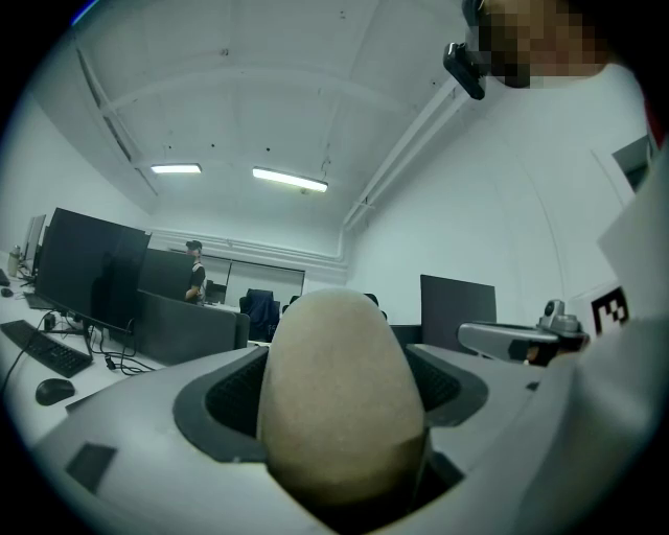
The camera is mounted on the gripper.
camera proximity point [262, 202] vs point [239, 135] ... point [239, 135]
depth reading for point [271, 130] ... 1.8 meters
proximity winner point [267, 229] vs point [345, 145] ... point [345, 145]
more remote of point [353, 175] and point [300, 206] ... point [300, 206]
